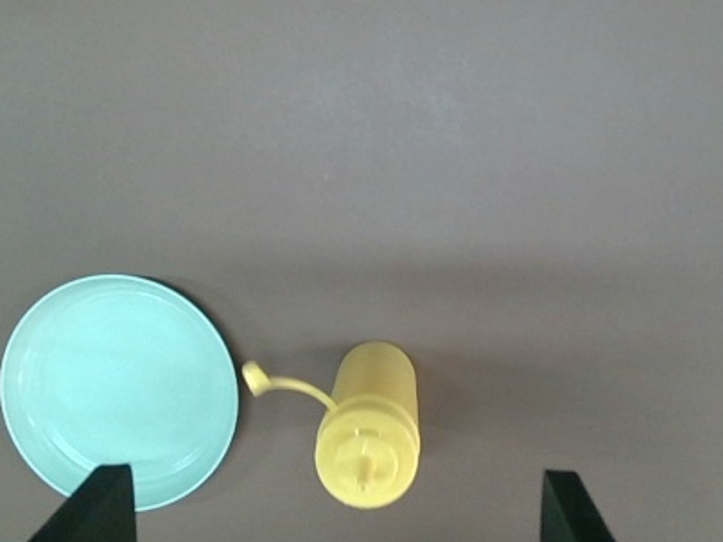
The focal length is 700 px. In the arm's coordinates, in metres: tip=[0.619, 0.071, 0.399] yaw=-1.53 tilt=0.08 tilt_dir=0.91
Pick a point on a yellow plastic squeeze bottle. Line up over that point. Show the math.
Yellow plastic squeeze bottle: at (368, 451)
Spot straight below the gripper: (401, 275)
Offset right in the picture ≈ -0.014 m
Offset up in the picture ≈ -0.082 m
Picture right, in the arm's axes = (cos(yaw), sin(yaw)) = (cos(-1.53), sin(-1.53)) = (0.041, -0.999)
Picture up, in the arm's axes = (-sin(yaw), cos(yaw)) = (0.999, 0.041)
Move = offset right * picture right + offset up * picture up = -0.014 * (0.041, -0.999) + (-0.082) * (0.999, 0.041) = (-0.082, 0.011) m
New position = tip + move = (0.619, 0.071) + (-0.082, 0.011) = (0.537, 0.082) m
Length of the move = sqrt((-0.082)^2 + 0.011^2) = 0.083 m
Lined up before the move (within 0.02 m)? 0.083 >= 0.02, so no
